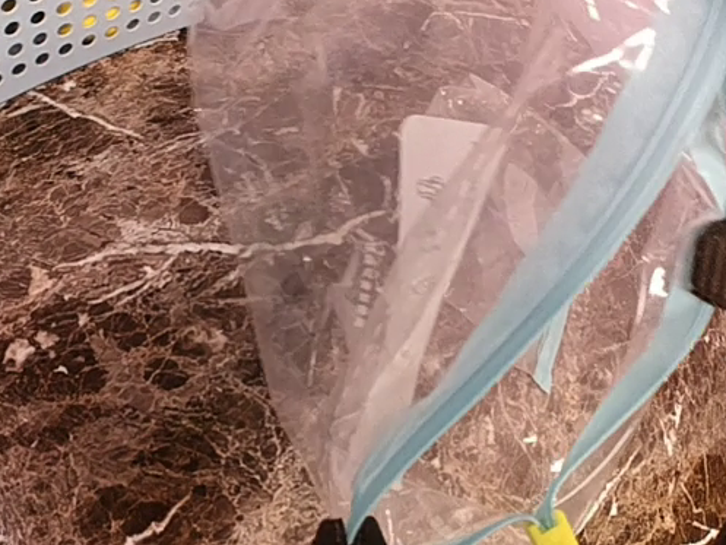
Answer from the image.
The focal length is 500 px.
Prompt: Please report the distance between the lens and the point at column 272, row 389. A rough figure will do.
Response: 22 centimeters.

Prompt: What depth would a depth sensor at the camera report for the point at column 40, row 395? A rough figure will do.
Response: 18 centimeters.

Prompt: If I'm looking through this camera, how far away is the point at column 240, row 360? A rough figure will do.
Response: 22 centimeters.

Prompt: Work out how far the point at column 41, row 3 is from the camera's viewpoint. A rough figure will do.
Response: 19 centimeters.

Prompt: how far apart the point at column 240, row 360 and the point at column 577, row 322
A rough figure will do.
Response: 21 centimeters.

